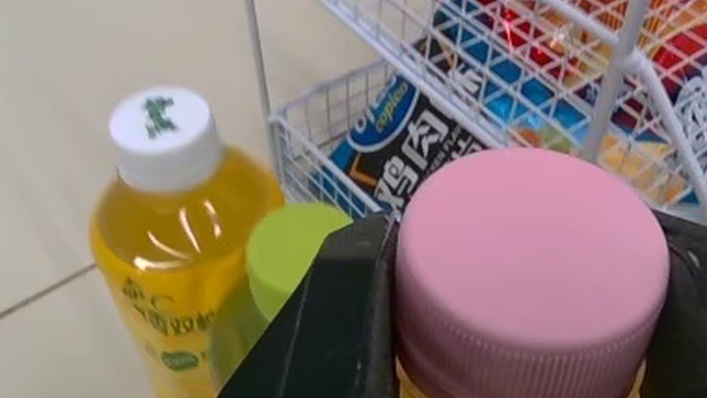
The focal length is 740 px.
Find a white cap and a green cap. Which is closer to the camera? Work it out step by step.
White cap: at (164, 131), depth ≈ 20.7 cm
Green cap: at (283, 242), depth ≈ 18.3 cm
Compare the depths: 18.3 < 20.7
Closer to the camera: green cap
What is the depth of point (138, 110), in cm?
21.0
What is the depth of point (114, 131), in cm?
20.4
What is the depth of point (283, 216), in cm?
18.8
